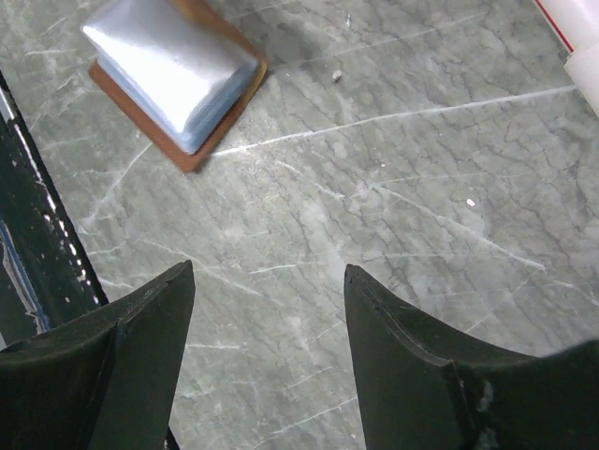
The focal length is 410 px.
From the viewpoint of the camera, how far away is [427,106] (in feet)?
0.698

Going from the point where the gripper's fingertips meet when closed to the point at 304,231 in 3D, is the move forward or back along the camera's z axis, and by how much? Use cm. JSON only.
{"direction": "forward", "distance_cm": 9.3}

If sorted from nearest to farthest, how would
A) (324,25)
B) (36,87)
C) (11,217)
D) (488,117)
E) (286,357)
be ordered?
(488,117) < (324,25) < (286,357) < (36,87) < (11,217)

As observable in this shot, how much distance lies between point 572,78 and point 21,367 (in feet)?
0.709

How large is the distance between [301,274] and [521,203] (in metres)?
0.122

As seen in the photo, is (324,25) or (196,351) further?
(196,351)

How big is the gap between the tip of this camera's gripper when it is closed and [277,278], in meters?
0.103

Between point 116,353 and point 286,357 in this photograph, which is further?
point 286,357

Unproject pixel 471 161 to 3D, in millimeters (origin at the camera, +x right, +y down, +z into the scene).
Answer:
(87, -32, 209)

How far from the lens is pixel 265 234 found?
250 millimetres

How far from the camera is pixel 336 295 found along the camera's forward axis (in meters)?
0.239

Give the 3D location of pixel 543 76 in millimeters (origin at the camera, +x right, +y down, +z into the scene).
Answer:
(115, -70, 195)

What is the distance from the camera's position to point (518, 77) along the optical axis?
0.650ft

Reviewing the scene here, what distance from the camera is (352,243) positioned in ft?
0.765

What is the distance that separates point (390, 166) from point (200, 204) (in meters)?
0.122

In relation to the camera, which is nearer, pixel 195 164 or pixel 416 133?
pixel 416 133

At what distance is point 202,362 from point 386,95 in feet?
0.678

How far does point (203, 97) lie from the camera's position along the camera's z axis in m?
0.228

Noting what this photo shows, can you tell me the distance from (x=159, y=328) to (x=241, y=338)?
165mm

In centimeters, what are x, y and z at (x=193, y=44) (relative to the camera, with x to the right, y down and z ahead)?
(-6.0, -10.2, 22.6)

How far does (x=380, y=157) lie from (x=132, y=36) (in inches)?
6.17

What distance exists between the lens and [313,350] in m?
0.248

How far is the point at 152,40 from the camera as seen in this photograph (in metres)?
0.226

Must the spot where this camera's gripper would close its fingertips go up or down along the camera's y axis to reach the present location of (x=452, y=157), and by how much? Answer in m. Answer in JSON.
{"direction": "up", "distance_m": 0.052}

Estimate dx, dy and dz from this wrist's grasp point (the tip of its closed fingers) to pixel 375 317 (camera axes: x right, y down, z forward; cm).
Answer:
(3.0, 0.4, -5.2)

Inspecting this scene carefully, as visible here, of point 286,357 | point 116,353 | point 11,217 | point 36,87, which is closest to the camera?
point 116,353

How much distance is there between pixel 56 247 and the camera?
1.016ft
